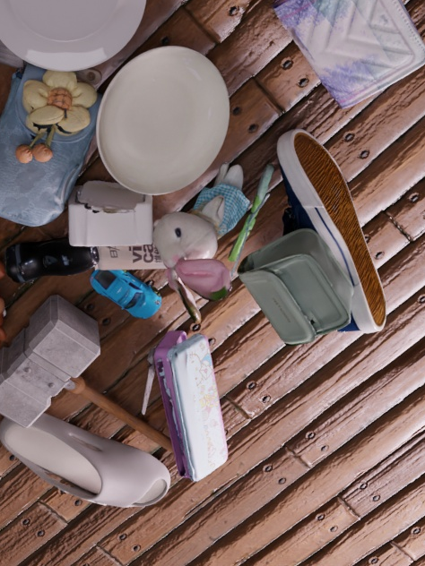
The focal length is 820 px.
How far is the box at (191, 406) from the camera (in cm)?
114.2
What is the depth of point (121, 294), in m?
1.093
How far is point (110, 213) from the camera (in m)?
0.981
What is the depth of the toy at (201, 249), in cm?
100.2
